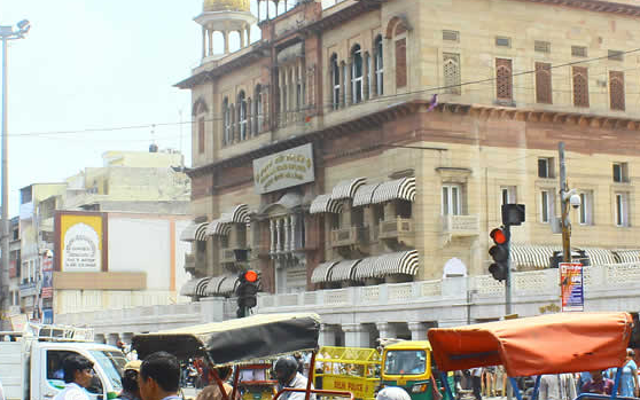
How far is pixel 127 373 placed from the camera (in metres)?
7.71

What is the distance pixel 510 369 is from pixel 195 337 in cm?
448

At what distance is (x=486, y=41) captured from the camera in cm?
4812

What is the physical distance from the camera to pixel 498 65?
48242mm

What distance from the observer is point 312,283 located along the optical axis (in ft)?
170

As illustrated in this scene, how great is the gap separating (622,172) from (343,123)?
12061 mm

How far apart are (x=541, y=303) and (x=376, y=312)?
9.12 m

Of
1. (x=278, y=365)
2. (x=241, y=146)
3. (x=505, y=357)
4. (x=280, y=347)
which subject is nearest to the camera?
(x=505, y=357)

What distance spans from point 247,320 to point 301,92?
44120 millimetres

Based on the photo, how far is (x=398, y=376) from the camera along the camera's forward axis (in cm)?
2625

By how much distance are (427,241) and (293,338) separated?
3434 centimetres

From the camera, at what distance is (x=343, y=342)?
46.8m

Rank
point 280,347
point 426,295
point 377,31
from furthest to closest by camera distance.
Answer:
1. point 377,31
2. point 426,295
3. point 280,347

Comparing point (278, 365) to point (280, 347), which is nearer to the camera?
point (280, 347)

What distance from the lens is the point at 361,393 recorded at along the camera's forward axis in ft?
87.6

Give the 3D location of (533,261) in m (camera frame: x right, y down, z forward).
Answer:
(8.28, 2.40, 45.89)

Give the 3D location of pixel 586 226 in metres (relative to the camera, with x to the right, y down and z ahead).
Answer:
(10.88, 1.07, 48.30)

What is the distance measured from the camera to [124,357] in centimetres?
2027

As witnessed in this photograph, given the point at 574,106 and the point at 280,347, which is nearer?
the point at 280,347

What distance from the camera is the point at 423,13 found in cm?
4699

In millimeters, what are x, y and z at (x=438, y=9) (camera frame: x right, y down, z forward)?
(4710, -7540, 47213)

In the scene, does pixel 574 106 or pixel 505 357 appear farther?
pixel 574 106

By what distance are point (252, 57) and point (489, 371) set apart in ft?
95.8
